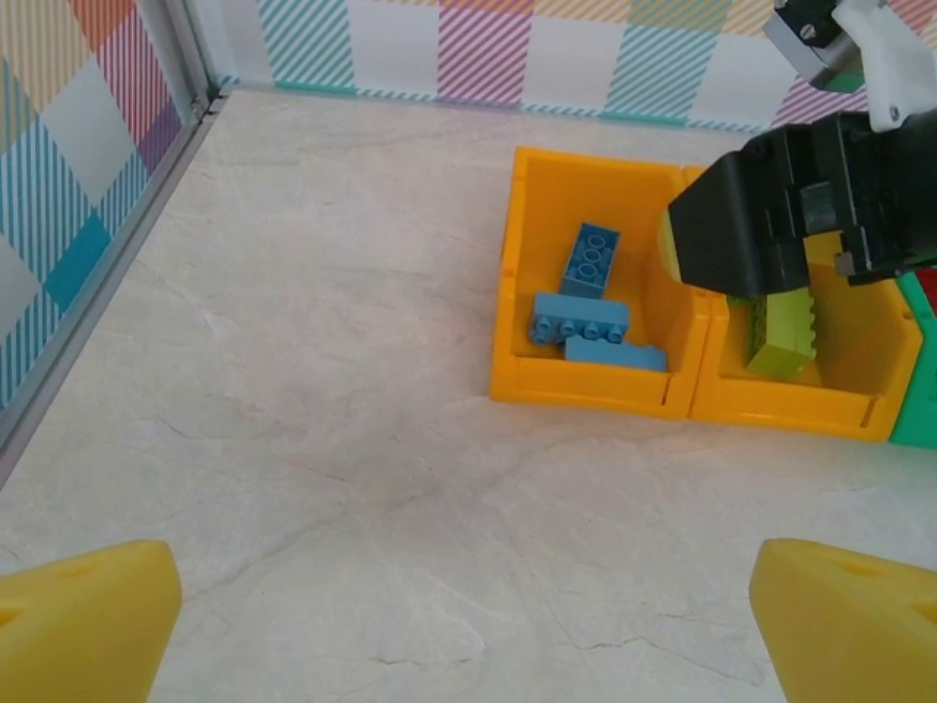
Q: Which direction in the image, down or up, should the orange container seen at (561,191) be moved toward the green container seen at (915,428)?
A: Down.
Q: Holding the camera still, in which sideways direction must the green container seen at (915,428) be moved to be centred in the image?
A: Left.
Q: Relative to the orange container seen at (561,191), is the gripper positioned on the left or the right in this image?
A: Left.
